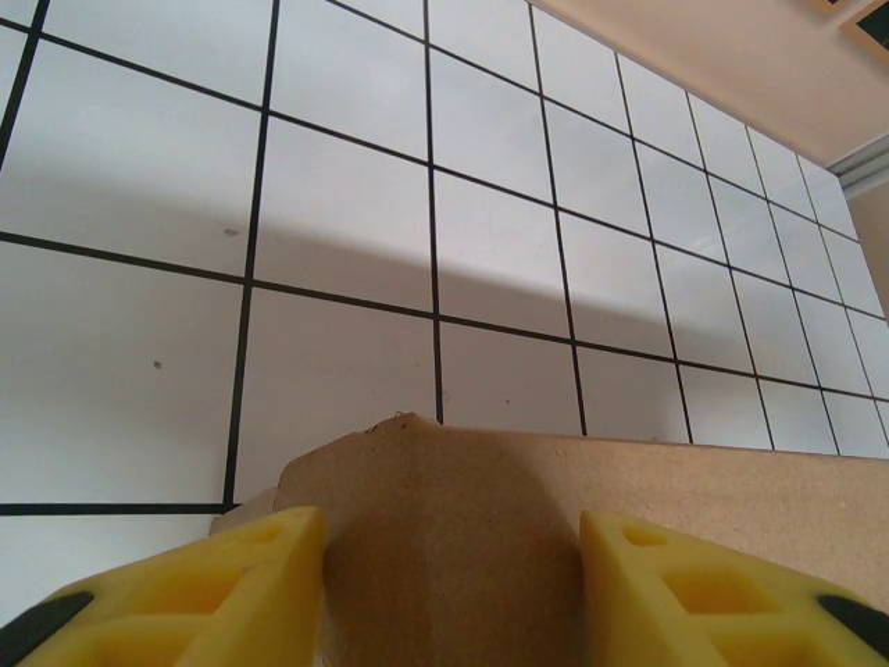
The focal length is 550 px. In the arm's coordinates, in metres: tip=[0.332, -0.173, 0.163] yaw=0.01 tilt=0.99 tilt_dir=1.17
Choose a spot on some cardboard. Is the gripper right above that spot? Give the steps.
Cardboard: pixel (452, 563)
Going straight down, the gripper lands at: (450, 536)
Gap right in the picture ≈ -0.005 m
Gap up in the picture ≈ -0.004 m
Picture right, in the arm's axes = (cos(yaw), sin(yaw)) = (cos(0.01), sin(0.01)) = (1.000, 0.010)
Picture up, in the arm's axes = (-sin(yaw), cos(yaw)) = (-0.010, 1.000)
Move = gap right * picture right + gap up * picture up = -0.005 * (1.000, 0.010) + (-0.004) * (-0.010, 1.000) = (-0.005, -0.004) m
Target = tip + move = (0.332, -0.173) + (-0.005, -0.004) = (0.327, -0.177) m
Length of the move = sqrt((-0.005)^2 + (-0.004)^2) = 0.006 m
Lined up (within 0.02 m)? 0.006 < 0.02, so yes
